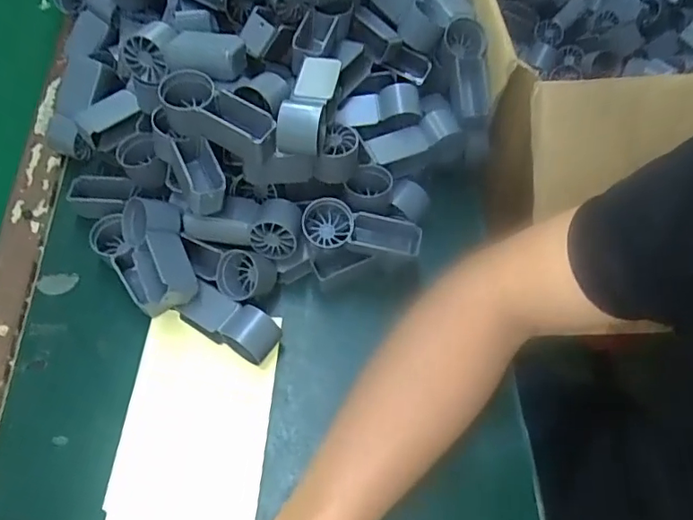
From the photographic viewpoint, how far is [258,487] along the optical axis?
0.39 m

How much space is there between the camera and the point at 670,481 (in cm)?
34.4

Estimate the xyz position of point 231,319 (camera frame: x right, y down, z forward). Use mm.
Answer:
(-89, 46, 420)

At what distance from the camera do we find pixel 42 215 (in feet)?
1.64

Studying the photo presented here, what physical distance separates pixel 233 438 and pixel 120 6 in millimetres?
439

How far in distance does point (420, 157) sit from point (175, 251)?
0.22m

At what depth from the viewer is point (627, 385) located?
1.265 ft

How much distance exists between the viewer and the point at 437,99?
551mm

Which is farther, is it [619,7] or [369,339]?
[619,7]

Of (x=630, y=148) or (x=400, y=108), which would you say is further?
(x=400, y=108)

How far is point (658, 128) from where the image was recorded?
43.6cm

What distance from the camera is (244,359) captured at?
431 millimetres

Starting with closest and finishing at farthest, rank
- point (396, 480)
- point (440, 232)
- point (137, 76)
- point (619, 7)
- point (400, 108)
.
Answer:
point (396, 480) < point (137, 76) < point (400, 108) < point (440, 232) < point (619, 7)

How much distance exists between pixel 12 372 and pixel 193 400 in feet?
0.49

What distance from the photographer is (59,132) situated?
1.685 feet

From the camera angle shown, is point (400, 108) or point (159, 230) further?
point (400, 108)

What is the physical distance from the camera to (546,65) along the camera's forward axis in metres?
0.70

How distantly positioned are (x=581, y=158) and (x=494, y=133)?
0.317 feet

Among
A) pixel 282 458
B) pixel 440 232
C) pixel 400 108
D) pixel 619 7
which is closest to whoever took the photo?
pixel 282 458

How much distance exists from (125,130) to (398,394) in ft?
1.08

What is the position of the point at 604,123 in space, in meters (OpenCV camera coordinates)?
(0.208, -0.110, 0.434)

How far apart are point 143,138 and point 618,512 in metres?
0.49

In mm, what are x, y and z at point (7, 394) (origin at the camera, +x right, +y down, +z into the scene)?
(-264, 105, 422)
